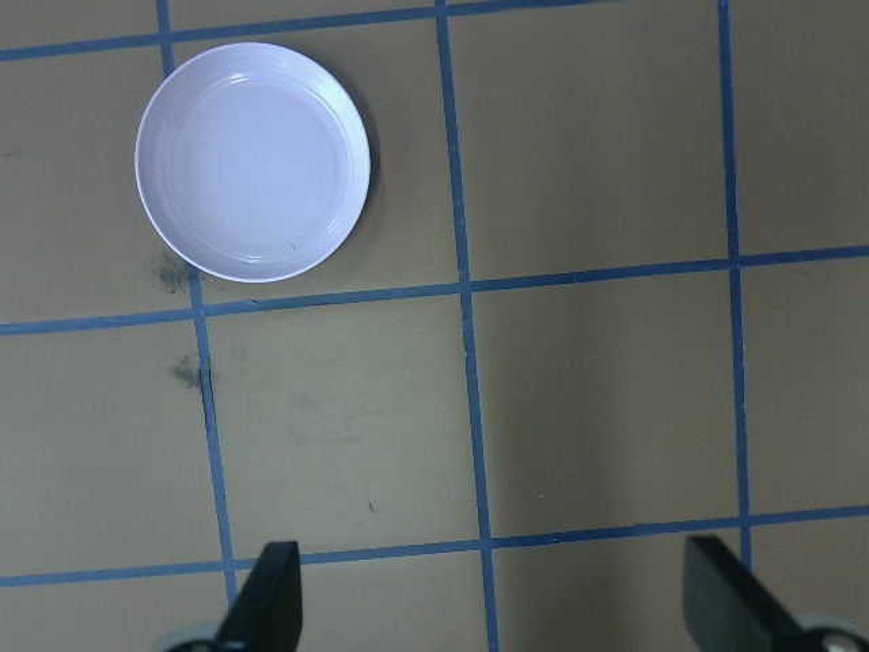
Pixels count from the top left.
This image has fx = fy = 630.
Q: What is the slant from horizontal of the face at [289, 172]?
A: 0°
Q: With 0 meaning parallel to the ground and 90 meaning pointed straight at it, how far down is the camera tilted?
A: 85°
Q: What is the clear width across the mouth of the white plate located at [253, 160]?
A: 0.182 m
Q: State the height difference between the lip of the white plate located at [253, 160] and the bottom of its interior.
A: 0.021 m
